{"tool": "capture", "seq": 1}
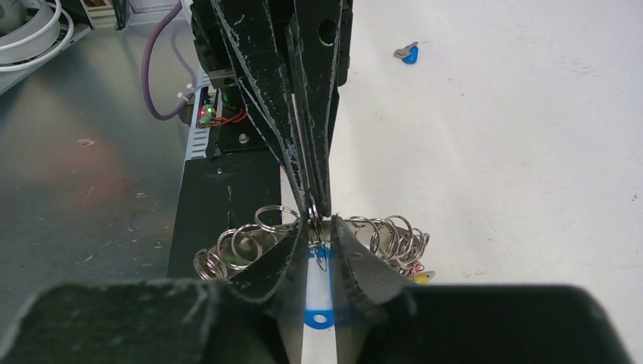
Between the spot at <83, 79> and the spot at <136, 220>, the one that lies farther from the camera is the spot at <83, 79>.
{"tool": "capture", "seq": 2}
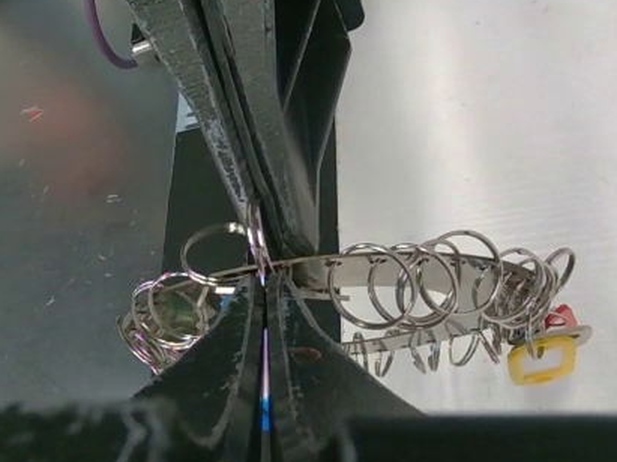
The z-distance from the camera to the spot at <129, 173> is 0.494 metres.
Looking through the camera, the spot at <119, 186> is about 0.492 metres away.
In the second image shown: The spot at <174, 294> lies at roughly 0.188 metres from the camera.
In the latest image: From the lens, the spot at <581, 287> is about 0.352 metres away.
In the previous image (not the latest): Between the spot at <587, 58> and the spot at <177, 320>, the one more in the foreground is the spot at <177, 320>.
